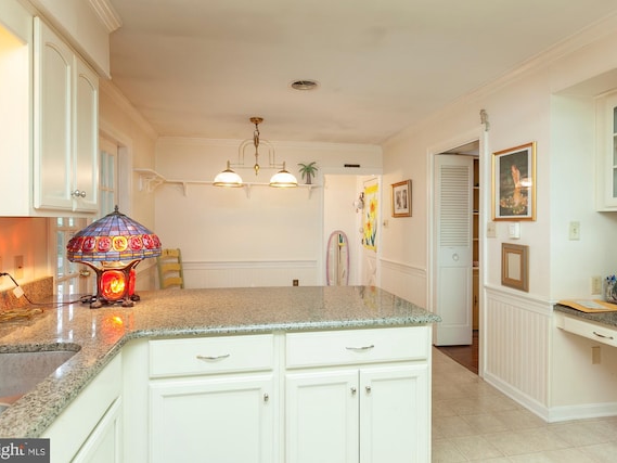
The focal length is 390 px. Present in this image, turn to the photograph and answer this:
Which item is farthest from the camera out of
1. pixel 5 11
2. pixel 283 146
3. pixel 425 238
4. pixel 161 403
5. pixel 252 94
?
pixel 283 146

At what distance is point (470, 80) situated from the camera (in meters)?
2.88

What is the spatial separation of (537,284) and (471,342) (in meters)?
1.91

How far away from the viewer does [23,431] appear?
87 centimetres

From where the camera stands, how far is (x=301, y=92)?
3.15 m

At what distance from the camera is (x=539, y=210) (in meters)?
2.55

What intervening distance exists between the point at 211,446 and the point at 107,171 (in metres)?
2.51

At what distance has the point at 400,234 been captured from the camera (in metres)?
4.70

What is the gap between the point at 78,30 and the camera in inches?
68.2

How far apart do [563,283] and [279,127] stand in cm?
303

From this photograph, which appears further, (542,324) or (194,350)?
(542,324)

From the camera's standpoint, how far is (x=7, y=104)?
141 cm

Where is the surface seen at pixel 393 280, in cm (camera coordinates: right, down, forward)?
(108, 62, 491)

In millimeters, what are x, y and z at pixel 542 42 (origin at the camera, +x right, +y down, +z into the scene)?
(1389, -1117, 2262)

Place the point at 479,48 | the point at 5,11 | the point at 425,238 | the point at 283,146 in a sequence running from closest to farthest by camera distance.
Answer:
the point at 5,11 → the point at 479,48 → the point at 425,238 → the point at 283,146

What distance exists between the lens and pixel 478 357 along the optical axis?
3.52m

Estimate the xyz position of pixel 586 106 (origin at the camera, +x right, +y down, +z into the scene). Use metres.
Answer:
(1.81, -0.81, 2.48)

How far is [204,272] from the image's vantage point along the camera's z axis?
4928 mm

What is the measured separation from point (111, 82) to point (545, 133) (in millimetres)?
3100

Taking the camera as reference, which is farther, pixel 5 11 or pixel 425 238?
pixel 425 238

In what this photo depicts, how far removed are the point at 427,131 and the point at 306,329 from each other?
3.01 metres

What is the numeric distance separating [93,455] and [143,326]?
48cm
